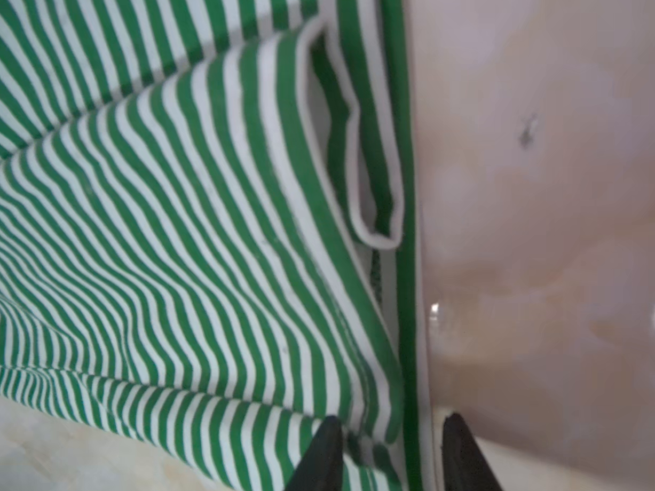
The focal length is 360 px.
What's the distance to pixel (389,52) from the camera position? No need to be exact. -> About 0.07 m.
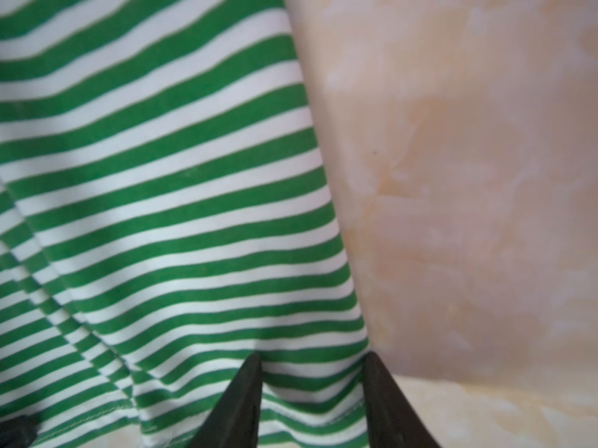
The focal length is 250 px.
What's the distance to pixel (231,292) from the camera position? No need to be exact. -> About 0.09 m.
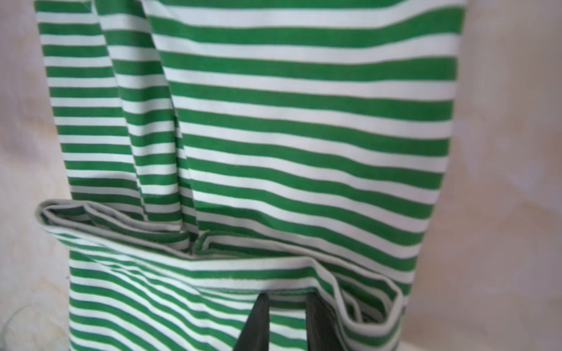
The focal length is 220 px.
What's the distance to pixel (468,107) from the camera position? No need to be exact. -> About 0.07 m.
